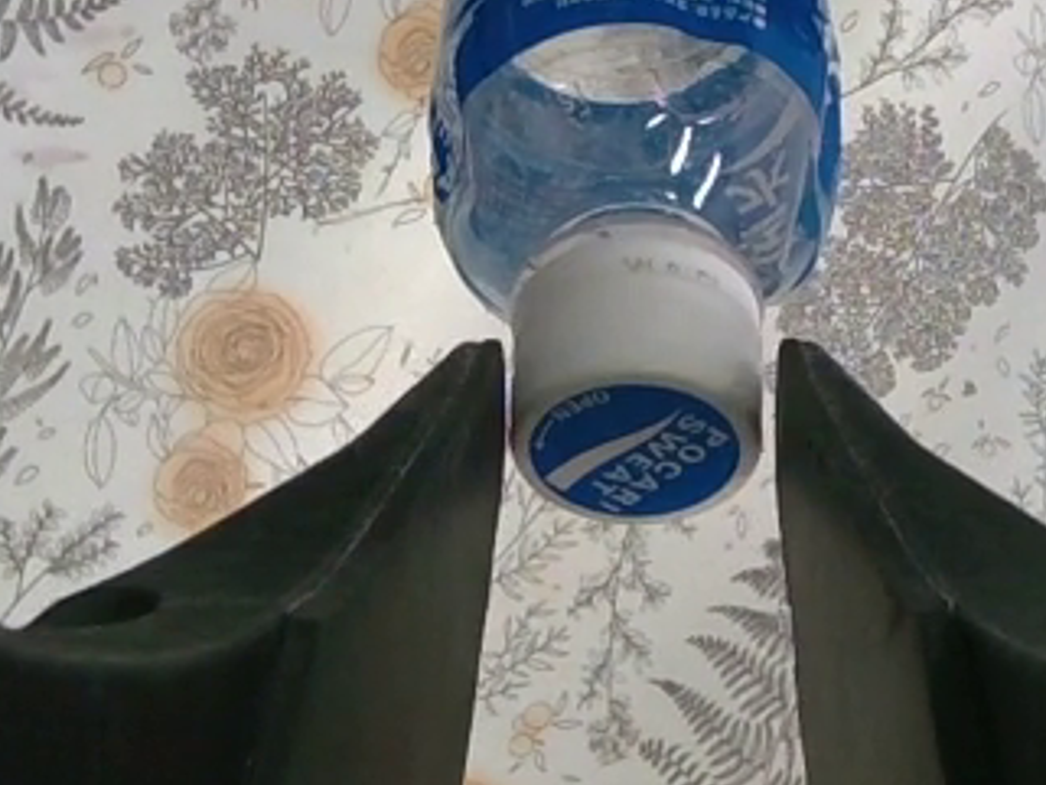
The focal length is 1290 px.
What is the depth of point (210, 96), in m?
0.379
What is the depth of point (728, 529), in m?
0.435
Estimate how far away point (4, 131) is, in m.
0.363
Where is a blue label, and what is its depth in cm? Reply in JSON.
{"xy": [637, 451], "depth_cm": 14.3}
